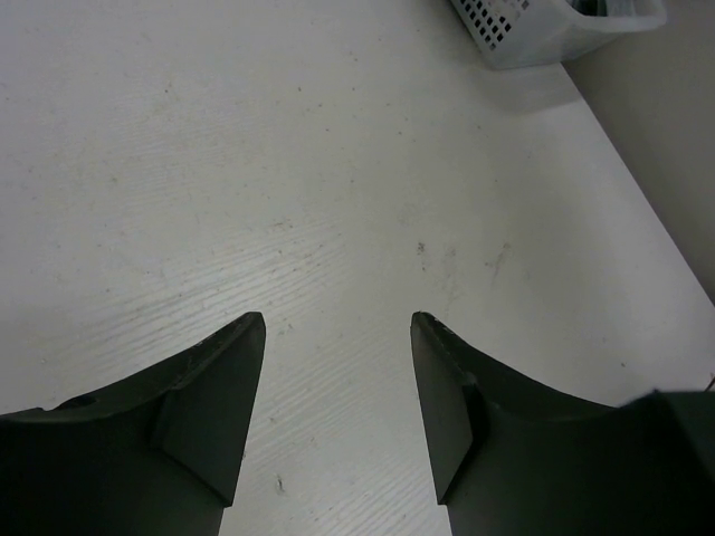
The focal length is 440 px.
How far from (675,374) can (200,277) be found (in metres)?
0.480

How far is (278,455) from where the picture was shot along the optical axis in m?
0.248

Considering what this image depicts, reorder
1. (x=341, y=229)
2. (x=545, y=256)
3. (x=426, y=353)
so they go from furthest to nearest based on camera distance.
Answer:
(x=545, y=256) → (x=341, y=229) → (x=426, y=353)

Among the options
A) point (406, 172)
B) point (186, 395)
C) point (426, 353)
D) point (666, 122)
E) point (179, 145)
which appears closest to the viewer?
point (186, 395)

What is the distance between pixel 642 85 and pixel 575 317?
359 mm

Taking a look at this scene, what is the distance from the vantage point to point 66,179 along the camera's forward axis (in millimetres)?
246

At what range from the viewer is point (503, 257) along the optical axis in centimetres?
38.9

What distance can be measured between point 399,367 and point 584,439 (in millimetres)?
263

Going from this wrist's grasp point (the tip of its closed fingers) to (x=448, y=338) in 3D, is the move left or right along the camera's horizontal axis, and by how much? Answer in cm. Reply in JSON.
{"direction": "right", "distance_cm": 3.0}

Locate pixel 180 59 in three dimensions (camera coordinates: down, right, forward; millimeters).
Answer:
(-152, -120, 306)

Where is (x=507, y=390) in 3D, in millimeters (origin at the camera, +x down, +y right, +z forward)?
(21, 29, 79)

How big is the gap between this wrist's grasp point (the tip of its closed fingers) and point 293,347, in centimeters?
13.1

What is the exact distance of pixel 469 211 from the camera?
0.389 meters

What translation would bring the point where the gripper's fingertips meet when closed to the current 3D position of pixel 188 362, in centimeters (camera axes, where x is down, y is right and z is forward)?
(0.3, -3.1, -5.2)

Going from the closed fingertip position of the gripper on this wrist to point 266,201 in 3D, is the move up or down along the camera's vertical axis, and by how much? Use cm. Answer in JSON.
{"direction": "up", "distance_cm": 6.7}

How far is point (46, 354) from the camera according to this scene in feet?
0.704

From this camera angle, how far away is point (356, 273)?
313 mm

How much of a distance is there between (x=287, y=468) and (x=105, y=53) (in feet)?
0.941

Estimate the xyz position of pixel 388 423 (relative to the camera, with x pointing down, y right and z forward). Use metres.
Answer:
(0.098, 0.026, 0.285)

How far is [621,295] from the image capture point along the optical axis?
45.3 cm

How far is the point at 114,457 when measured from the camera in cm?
5.9

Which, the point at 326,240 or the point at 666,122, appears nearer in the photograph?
the point at 326,240

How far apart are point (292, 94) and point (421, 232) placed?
5.91 inches

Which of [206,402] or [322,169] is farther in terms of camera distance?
[322,169]

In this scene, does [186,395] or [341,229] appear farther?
[341,229]

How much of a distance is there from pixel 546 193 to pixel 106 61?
40.6 cm

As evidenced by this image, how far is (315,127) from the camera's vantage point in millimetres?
341
